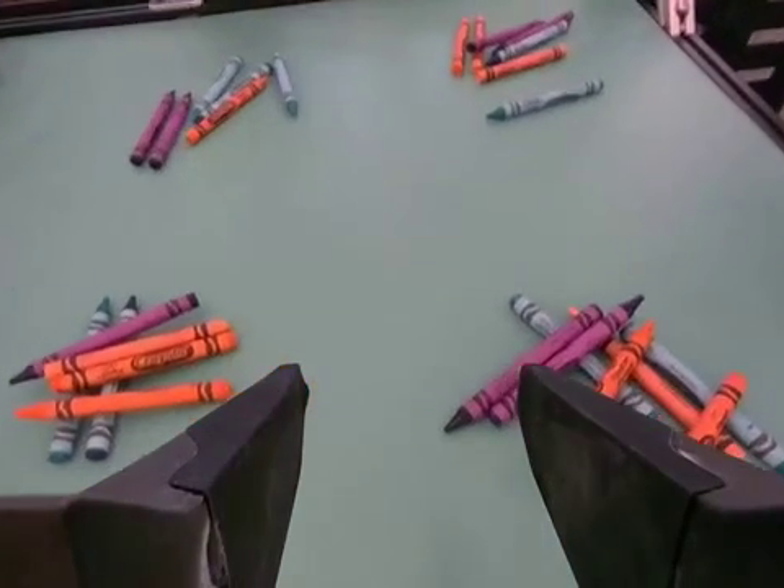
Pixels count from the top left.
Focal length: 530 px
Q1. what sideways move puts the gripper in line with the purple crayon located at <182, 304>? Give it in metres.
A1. left by 0.104

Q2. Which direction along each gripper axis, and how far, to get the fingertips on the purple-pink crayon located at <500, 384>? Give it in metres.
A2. right by 0.052, down by 0.063 and forward by 0.116

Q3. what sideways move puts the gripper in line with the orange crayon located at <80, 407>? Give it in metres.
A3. left by 0.137

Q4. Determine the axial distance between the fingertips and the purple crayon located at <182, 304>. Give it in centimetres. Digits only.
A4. 15.9

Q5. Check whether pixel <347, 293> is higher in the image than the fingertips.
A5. yes

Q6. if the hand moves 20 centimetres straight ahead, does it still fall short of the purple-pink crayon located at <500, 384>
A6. no

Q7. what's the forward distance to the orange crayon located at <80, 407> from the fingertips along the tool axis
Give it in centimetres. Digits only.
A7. 10.8

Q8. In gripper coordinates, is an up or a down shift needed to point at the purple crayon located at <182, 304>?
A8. down

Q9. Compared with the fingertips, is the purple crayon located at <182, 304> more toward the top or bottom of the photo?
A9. top

